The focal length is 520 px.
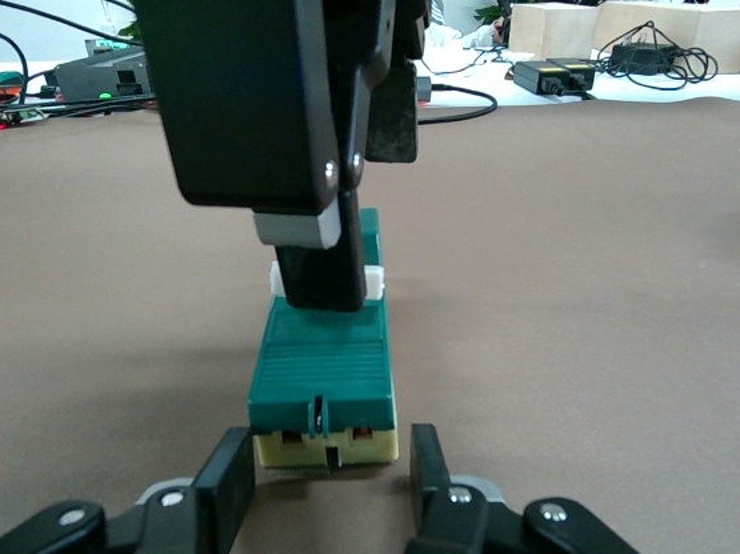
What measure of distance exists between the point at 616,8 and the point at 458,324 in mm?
952

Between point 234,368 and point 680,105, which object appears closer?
point 234,368

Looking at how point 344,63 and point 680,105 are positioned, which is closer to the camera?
point 344,63

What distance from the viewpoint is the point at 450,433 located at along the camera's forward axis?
17.4 centimetres

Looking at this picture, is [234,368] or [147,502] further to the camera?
[234,368]

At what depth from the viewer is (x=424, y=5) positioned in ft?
0.58

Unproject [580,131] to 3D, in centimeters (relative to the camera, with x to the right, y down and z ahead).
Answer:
(20.9, -14.5, 51.0)

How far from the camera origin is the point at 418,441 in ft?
0.48

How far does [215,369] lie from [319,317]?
54mm

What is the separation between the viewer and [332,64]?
0.430 ft

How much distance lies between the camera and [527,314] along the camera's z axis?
0.768 feet

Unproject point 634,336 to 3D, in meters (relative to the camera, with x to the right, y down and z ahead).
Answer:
(0.112, 0.025, 0.217)

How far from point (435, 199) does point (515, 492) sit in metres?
0.24

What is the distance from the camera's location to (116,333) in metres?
0.23

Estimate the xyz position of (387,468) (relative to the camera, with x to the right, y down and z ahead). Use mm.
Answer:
(5, 60, 161)

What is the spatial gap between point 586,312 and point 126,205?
1.030ft

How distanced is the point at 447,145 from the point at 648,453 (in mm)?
362

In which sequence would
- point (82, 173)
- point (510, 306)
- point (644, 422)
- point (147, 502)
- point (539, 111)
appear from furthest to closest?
1. point (539, 111)
2. point (82, 173)
3. point (510, 306)
4. point (644, 422)
5. point (147, 502)

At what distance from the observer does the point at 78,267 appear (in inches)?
11.43

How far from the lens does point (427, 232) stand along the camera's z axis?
0.32 meters

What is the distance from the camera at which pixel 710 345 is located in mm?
210

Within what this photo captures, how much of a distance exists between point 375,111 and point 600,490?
0.15m

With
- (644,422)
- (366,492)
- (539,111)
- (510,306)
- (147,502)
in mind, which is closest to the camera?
(147,502)
